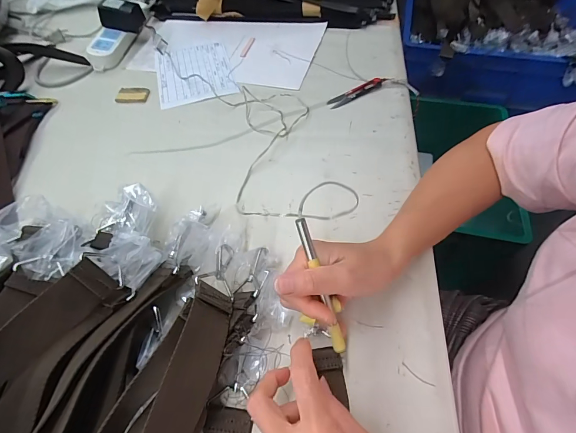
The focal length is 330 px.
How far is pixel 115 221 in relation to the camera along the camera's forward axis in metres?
0.372

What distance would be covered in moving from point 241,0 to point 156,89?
31.2 centimetres

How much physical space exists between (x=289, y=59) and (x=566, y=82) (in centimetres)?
100.6

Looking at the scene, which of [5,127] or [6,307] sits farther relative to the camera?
[5,127]

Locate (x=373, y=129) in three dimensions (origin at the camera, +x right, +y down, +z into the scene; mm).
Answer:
(134, -136, 512)

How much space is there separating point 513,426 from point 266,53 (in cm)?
68.6

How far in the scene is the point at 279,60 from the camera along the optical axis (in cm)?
66.1

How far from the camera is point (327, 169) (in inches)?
18.34

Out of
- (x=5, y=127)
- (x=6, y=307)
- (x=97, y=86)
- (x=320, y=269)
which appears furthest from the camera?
(x=97, y=86)

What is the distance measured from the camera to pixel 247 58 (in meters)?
0.664

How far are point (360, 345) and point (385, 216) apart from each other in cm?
16.3

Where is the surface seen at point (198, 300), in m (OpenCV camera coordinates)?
(-0.081, 0.076, 0.296)

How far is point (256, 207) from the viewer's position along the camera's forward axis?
43.0 centimetres

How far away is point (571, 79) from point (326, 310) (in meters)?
1.296

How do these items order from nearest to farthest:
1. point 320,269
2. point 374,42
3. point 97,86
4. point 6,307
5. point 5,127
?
point 320,269
point 6,307
point 5,127
point 97,86
point 374,42

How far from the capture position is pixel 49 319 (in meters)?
0.282

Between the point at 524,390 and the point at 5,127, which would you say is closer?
the point at 524,390

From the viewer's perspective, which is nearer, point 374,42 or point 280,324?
point 280,324

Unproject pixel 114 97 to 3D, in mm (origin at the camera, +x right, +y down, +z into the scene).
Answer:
(-317, -217, 600)

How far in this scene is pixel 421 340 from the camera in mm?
318

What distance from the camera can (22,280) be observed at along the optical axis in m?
0.306

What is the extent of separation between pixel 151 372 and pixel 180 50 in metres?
0.641

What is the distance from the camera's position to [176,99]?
58.5 centimetres
